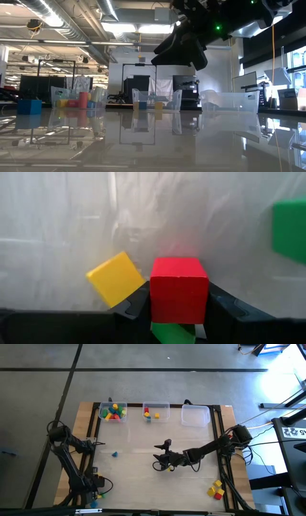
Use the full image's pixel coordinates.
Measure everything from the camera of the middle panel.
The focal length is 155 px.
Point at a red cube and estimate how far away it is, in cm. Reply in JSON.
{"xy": [179, 289], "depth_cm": 7.8}
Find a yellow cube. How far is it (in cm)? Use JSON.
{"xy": [116, 278], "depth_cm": 10.2}
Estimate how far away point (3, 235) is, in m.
0.12
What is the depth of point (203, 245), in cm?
10.1
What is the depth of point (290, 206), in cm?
7.5
